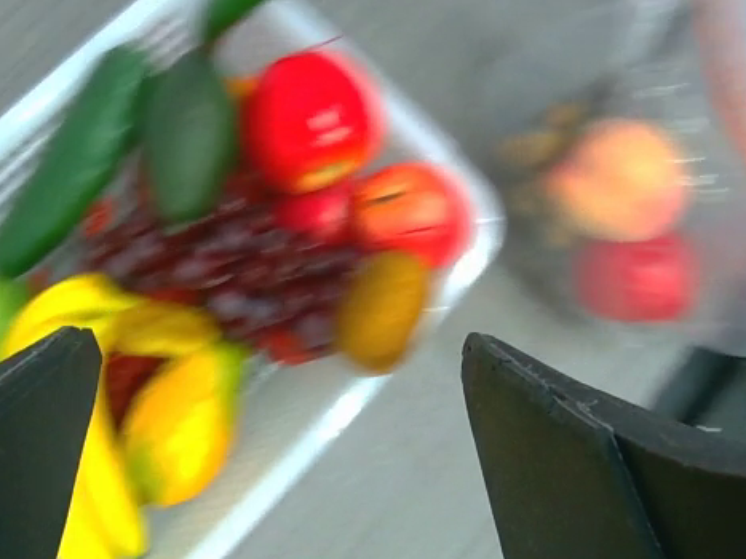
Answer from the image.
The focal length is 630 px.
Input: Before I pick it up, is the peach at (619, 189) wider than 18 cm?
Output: no
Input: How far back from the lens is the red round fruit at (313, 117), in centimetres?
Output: approximately 33 cm
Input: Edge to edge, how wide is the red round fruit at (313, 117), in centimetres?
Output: approximately 8 cm
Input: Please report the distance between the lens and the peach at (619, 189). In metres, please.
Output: approximately 0.38 m
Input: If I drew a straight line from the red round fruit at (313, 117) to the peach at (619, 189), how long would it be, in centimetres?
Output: approximately 20 cm
